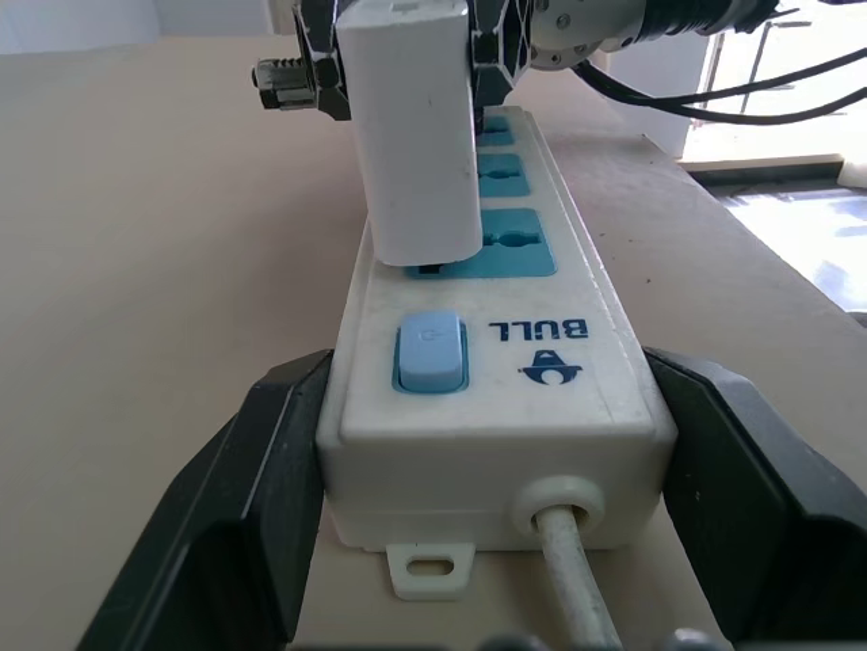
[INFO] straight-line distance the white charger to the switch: 37 mm
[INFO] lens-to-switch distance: 91 mm
